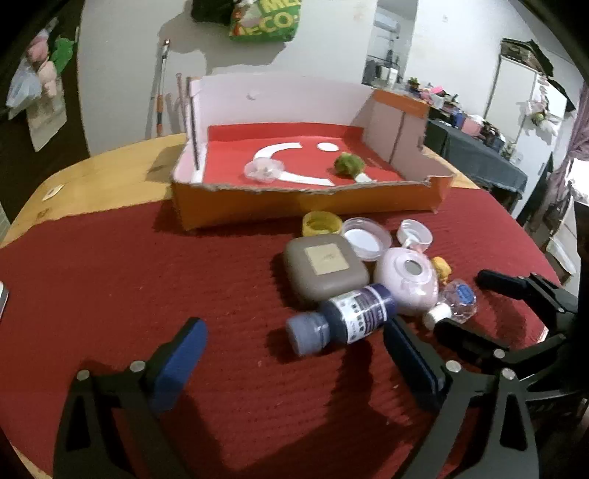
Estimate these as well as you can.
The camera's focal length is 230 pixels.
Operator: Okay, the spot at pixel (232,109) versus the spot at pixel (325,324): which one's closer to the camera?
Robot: spot at pixel (325,324)
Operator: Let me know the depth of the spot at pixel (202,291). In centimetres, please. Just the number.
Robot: 13.3
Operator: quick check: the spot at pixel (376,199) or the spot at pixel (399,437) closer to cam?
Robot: spot at pixel (399,437)
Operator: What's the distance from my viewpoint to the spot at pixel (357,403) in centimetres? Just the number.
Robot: 9.7
